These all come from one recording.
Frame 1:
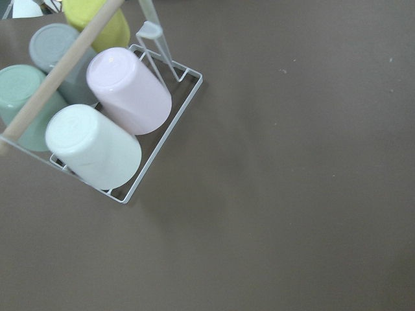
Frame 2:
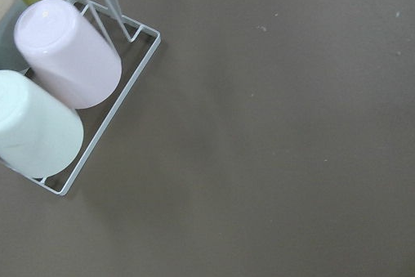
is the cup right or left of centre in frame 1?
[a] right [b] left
[b] left
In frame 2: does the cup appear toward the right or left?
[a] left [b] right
[a] left
